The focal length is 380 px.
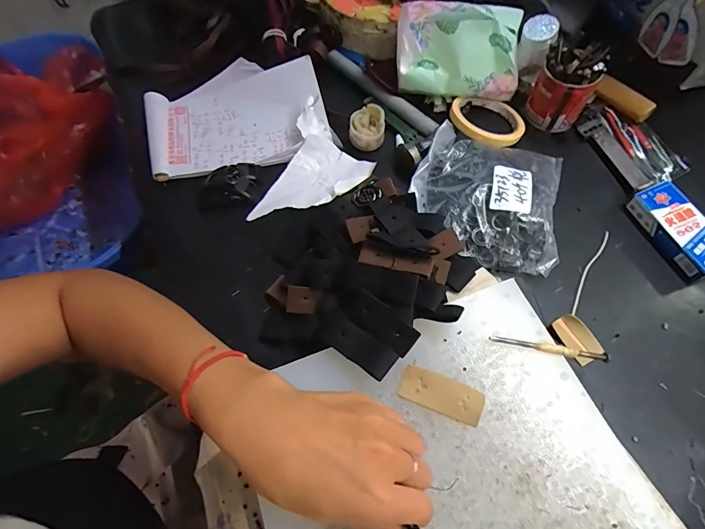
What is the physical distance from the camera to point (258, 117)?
49.1 cm

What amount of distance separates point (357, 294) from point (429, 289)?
0.06 m

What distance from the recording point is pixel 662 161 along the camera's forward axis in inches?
17.07

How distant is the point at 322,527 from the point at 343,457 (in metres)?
0.10

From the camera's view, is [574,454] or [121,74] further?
[121,74]

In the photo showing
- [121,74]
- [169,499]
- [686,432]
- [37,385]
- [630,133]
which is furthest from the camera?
[37,385]

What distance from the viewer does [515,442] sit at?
11.07 inches

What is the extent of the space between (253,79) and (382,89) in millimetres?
169

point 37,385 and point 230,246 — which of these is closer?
point 230,246

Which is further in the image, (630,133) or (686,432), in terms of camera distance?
(630,133)

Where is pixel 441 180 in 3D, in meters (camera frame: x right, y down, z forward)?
(0.100, -0.094, 0.426)

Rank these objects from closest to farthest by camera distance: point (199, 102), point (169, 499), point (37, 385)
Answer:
point (169, 499) → point (199, 102) → point (37, 385)

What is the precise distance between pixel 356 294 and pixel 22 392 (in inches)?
45.93

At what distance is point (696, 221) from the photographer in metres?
0.39

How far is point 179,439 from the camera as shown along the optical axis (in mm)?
406

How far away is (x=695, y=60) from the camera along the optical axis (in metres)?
0.39

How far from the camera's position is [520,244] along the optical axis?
39.0cm

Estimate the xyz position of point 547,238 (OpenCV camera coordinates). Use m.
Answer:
(0.193, -0.026, 0.376)

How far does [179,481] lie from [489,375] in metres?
0.32

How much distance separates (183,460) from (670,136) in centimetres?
63.7

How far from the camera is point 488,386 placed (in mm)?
300

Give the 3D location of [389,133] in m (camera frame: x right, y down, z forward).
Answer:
(0.047, -0.166, 0.479)

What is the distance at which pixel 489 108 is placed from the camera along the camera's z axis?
50.8cm
